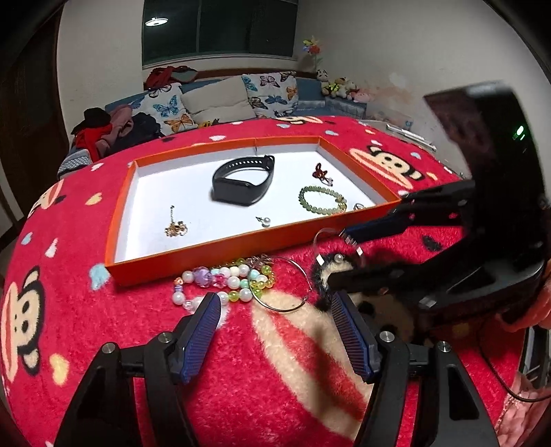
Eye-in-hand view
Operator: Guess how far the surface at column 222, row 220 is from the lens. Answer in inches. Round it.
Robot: approximately 8 in
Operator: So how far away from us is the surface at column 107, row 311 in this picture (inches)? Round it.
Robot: approximately 5 in
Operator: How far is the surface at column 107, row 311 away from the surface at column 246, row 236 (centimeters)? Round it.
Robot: approximately 13 cm
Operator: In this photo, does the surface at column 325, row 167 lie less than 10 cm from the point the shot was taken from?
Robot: nope
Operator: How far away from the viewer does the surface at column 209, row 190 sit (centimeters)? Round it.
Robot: approximately 24 cm
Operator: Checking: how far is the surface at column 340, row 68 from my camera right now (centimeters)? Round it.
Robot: approximately 176 cm
